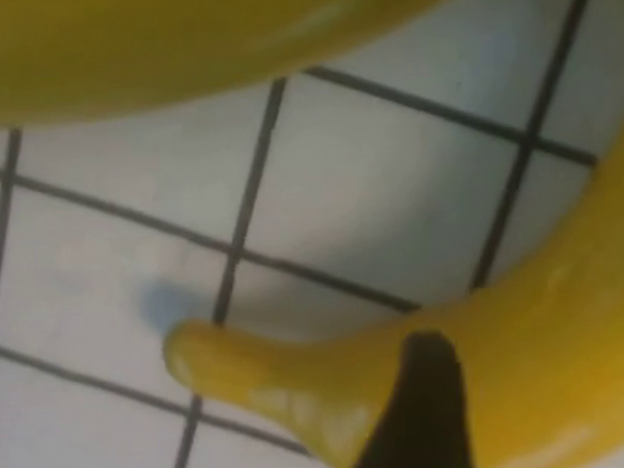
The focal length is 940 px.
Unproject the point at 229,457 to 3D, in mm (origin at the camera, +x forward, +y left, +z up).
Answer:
(212, 18, -50)

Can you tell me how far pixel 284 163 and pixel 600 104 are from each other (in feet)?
0.204

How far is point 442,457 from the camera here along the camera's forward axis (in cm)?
7.9

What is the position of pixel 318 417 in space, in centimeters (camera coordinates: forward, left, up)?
(17.6, -0.1, -3.4)

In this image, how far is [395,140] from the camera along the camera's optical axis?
184mm

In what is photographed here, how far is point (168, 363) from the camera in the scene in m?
0.195

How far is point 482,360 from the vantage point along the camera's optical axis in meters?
0.162

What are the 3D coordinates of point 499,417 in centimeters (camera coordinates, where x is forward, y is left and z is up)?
(15.9, -3.2, -3.1)

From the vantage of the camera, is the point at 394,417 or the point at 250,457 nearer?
the point at 394,417

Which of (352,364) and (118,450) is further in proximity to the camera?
(118,450)

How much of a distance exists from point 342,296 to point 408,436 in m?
0.113

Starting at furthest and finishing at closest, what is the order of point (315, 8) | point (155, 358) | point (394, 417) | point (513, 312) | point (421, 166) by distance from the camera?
point (155, 358)
point (421, 166)
point (513, 312)
point (315, 8)
point (394, 417)

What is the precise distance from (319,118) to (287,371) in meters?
0.050

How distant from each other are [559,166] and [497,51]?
1.00 inches

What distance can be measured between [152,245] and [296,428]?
0.161ft

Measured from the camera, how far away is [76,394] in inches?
8.42

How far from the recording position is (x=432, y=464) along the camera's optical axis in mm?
78

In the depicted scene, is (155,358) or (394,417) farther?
(155,358)

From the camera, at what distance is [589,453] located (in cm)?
16.1

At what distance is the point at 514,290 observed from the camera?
0.540ft

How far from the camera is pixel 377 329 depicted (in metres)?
0.182

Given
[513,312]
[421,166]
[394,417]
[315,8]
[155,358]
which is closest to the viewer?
[394,417]
